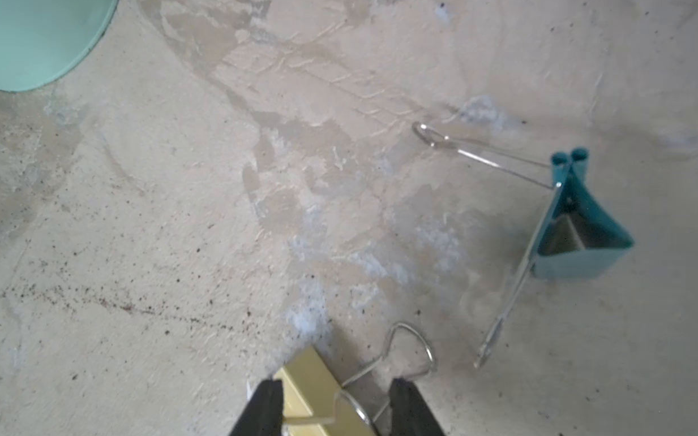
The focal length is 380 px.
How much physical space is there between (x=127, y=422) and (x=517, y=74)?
8.09 inches

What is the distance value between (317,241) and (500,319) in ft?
0.24

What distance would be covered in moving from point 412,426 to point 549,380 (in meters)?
0.08

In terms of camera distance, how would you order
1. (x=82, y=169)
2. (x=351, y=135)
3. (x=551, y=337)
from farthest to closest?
(x=82, y=169), (x=351, y=135), (x=551, y=337)

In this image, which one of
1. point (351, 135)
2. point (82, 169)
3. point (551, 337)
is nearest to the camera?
point (551, 337)

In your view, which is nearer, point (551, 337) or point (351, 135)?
point (551, 337)

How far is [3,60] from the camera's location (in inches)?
6.71

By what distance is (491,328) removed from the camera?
14.1 centimetres

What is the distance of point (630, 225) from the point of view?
0.451 feet

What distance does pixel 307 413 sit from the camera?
13.1 cm

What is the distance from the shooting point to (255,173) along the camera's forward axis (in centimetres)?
16.4

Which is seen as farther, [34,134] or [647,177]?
[34,134]

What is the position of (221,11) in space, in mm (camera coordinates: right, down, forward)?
(-63, -95, 179)

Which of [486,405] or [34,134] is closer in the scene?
[486,405]

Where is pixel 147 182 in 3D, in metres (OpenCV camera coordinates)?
(-0.094, -0.016, 0.173)

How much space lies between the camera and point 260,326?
0.15m

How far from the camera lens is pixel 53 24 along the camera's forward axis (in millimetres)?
170

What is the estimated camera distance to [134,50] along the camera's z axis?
0.18 m

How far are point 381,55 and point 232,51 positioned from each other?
0.07 meters

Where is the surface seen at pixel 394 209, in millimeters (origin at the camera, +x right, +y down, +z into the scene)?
(18, -4, 152)

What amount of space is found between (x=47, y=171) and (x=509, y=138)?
0.22 metres

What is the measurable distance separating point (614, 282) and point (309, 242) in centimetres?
11.0

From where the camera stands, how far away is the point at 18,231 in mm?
182
